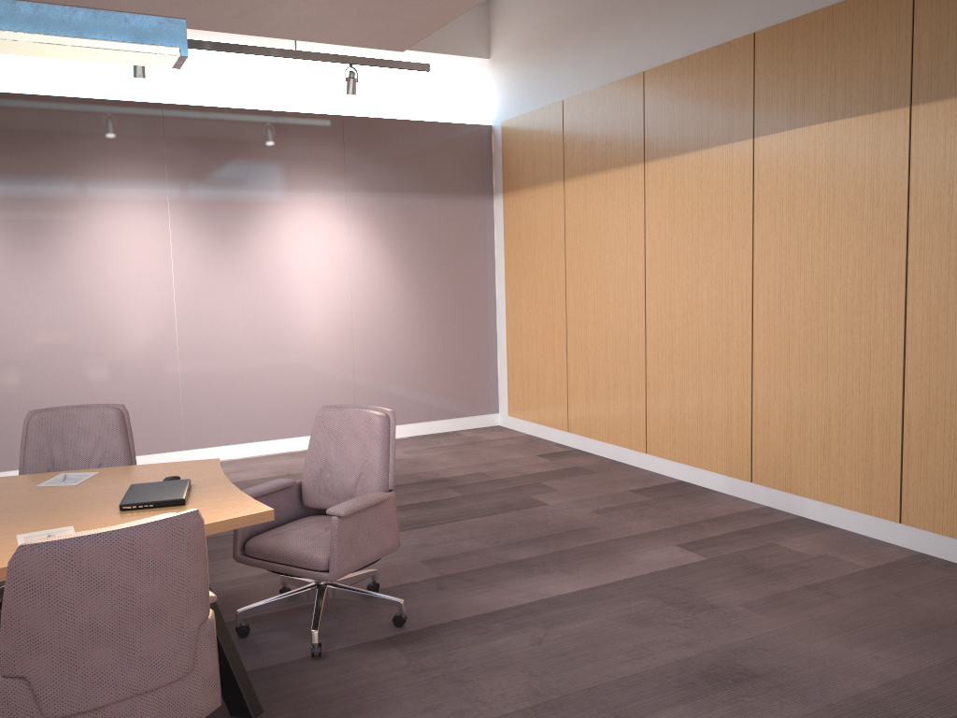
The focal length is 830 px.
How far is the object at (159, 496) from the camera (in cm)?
317.2
